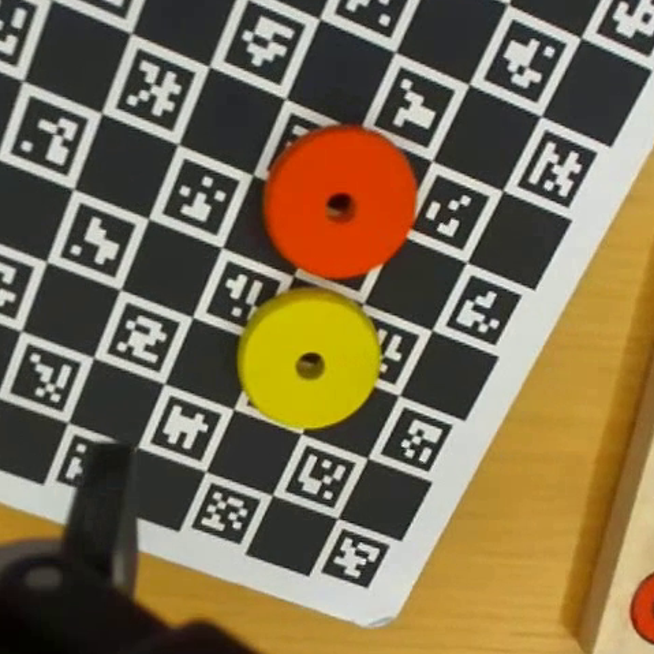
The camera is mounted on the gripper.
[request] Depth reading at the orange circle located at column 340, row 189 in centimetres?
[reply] 24.1
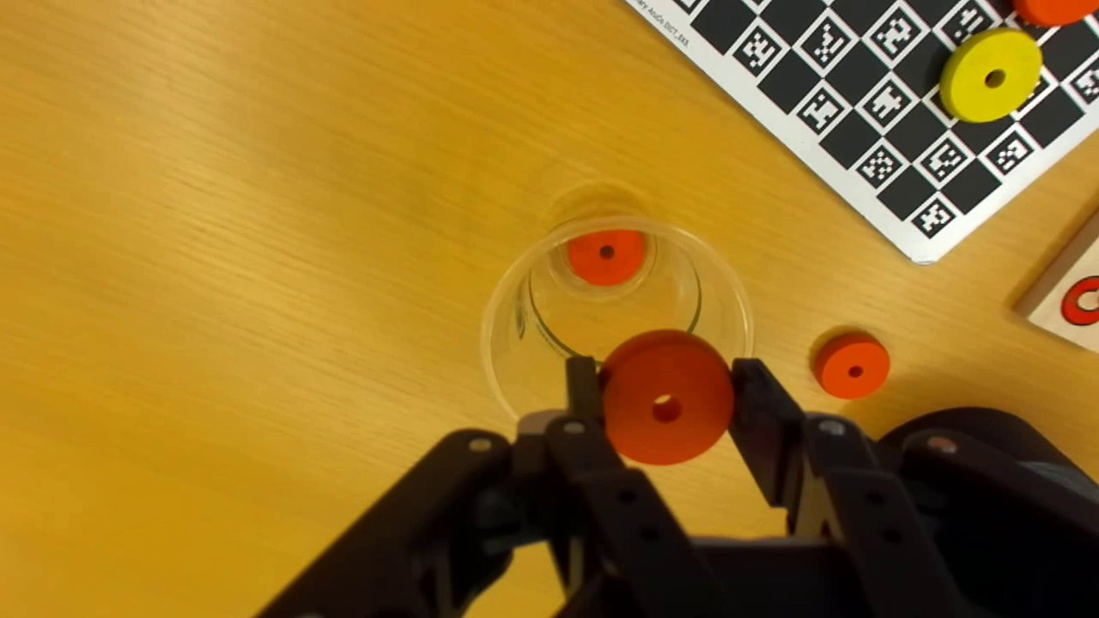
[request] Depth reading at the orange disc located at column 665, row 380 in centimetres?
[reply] 15.9
